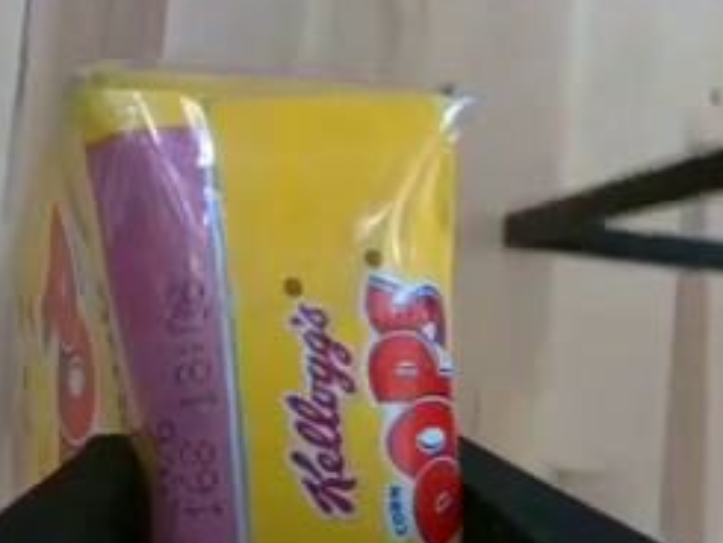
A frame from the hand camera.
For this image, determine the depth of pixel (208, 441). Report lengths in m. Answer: 0.083
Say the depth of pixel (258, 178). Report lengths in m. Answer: 0.090
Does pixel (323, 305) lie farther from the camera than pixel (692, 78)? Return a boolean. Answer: false
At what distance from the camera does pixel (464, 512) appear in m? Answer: 0.091
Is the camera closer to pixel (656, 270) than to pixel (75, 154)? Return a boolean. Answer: false
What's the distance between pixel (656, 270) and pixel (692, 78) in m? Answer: 0.067
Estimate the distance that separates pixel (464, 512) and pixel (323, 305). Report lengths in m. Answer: 0.023
